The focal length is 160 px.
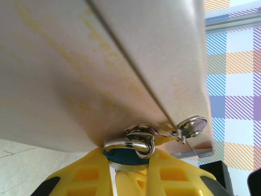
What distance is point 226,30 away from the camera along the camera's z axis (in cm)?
65.3

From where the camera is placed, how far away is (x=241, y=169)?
1.833 ft

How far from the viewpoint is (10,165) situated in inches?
5.09

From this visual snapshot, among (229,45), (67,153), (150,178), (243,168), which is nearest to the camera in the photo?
(150,178)

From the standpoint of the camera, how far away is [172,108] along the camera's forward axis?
0.205 feet

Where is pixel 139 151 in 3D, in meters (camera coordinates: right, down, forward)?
(0.005, 0.023, 0.071)

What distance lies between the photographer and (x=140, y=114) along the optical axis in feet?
0.217

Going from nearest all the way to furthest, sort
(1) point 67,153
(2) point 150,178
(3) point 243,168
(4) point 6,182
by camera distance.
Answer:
(2) point 150,178
(4) point 6,182
(1) point 67,153
(3) point 243,168

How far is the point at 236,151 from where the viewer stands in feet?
1.880

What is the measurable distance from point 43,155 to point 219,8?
72.2 centimetres

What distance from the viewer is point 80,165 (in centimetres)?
6.9

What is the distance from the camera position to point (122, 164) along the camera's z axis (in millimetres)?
74

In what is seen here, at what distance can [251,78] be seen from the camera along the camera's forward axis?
1.940ft

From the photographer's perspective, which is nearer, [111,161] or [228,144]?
[111,161]

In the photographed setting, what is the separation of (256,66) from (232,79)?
0.292 ft

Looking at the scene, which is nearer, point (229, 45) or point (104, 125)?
point (104, 125)

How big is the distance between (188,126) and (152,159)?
23mm

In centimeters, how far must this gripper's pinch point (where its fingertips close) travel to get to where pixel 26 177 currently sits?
10.8

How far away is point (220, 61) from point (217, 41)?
9.3 cm

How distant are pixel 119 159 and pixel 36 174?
11.5cm

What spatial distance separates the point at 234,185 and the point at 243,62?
45.5 centimetres

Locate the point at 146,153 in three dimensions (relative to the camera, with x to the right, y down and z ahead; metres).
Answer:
(0.008, 0.024, 0.070)

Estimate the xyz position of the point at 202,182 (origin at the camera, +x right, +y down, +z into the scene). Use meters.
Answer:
(0.027, 0.031, 0.058)

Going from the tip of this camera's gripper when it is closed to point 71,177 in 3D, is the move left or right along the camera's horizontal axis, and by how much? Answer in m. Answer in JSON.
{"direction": "left", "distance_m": 0.023}

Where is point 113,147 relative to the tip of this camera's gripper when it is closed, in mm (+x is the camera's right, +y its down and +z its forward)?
(-8, -12, -18)

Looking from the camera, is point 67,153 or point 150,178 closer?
point 150,178

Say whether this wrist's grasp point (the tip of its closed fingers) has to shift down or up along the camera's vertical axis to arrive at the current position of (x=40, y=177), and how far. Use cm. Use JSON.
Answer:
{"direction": "down", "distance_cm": 4.0}
